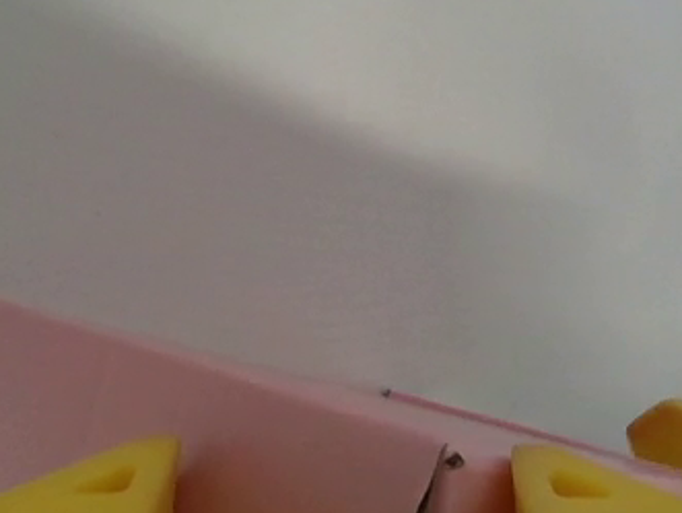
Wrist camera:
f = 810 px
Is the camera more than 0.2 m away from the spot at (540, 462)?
nope
